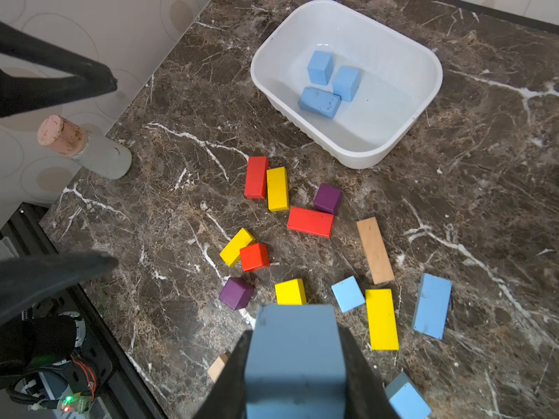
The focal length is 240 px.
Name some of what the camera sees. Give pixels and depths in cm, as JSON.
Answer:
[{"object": "pink-topped cylinder", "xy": [84, 145], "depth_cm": 39.5}, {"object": "light blue building block", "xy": [295, 362], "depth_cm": 7.2}]

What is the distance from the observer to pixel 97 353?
0.37m

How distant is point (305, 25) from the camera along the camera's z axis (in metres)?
0.37

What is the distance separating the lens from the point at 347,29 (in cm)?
34.4

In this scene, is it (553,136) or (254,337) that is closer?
(254,337)

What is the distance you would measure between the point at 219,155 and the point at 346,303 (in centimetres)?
29.7

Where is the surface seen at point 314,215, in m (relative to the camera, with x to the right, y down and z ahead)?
(0.049, 0.008, 0.318)

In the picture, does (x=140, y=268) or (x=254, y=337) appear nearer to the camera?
(x=254, y=337)

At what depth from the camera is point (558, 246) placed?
0.24 m

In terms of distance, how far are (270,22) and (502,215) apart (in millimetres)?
485

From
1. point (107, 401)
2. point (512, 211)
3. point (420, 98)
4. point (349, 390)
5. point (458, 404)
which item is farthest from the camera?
point (107, 401)

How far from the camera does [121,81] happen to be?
21.45 inches

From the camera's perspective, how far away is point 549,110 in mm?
275

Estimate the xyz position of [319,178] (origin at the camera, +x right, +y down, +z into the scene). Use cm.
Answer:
(6.1, -4.3, 34.6)

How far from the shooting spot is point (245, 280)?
0.34 metres

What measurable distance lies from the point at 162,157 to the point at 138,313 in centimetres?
25.0

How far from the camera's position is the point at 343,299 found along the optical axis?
268 millimetres

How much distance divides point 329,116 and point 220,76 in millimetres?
238
